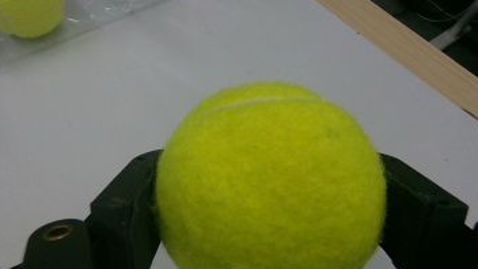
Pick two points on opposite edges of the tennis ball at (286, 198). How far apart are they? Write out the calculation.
Actual span ≈ 5.9 cm
Endpoints: (156, 198), (384, 198)
Span in the image = 384 - 156 = 228 px
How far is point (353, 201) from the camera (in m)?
0.068
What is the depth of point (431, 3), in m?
1.448
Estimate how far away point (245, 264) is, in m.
0.065
